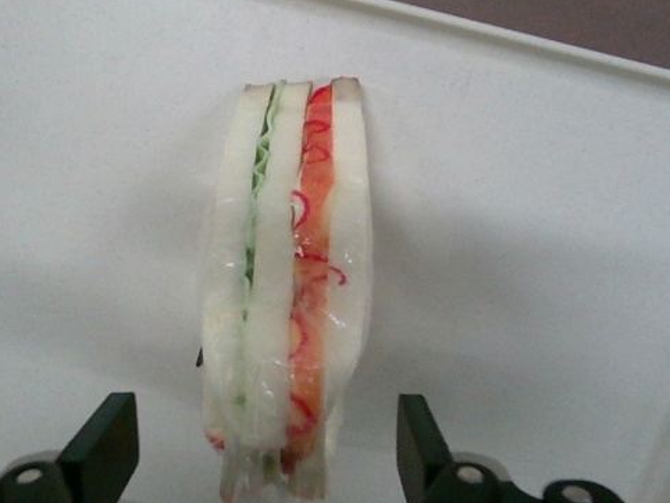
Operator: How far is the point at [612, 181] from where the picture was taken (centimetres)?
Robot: about 22.3 centimetres
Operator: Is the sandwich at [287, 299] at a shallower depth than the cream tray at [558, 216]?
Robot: yes
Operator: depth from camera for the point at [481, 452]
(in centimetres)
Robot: about 25.5 centimetres
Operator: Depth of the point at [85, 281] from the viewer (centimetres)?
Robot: about 23.4 centimetres
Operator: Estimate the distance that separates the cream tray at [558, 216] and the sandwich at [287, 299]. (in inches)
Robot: about 5.1 inches
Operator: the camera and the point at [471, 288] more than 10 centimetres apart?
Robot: yes
